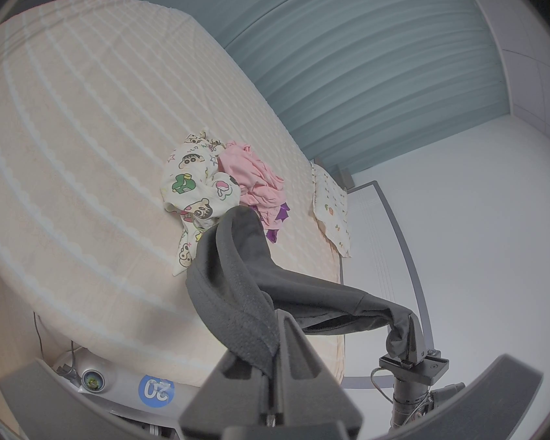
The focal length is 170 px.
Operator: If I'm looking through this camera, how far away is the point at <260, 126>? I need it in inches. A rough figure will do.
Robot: Approx. 32 inches
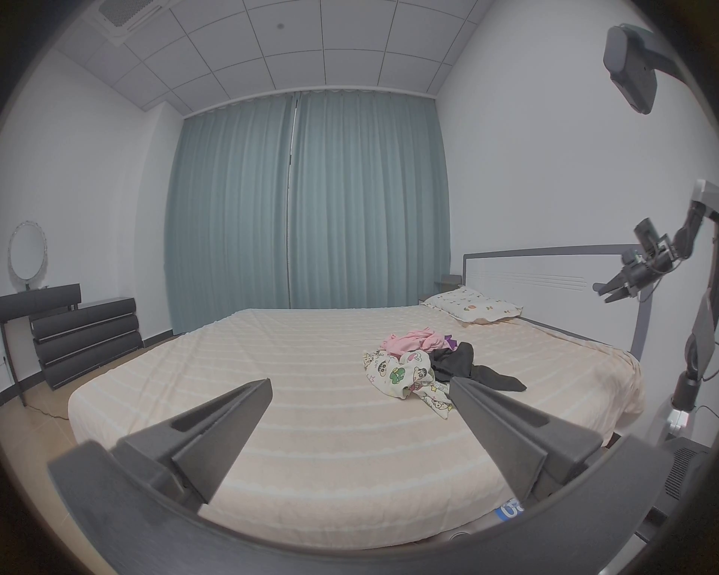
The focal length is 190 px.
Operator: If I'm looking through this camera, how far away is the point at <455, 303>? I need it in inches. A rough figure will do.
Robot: Approx. 50 inches
